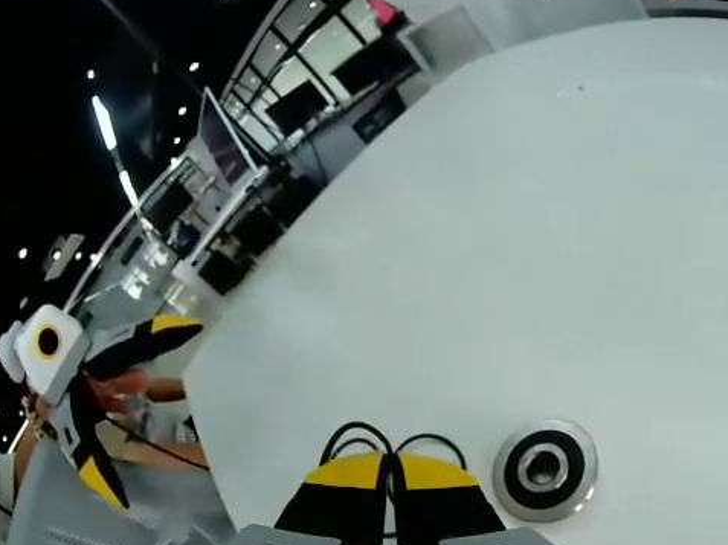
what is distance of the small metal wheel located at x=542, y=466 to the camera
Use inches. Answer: 3.4
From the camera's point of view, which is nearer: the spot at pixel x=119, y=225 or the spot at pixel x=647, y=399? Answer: spot at pixel x=647, y=399
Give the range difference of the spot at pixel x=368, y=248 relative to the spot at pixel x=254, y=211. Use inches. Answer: -123.0
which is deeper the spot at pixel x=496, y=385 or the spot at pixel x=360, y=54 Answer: spot at pixel x=360, y=54
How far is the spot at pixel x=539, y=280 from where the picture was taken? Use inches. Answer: 6.7
